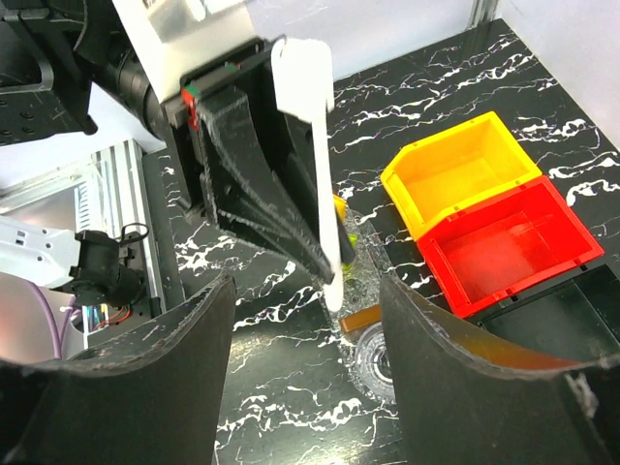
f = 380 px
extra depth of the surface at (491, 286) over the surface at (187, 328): 43.0 centimeters
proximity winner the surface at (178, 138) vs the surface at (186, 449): the surface at (186, 449)
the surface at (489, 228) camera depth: 55.3 centimeters
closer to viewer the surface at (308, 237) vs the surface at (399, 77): the surface at (308, 237)
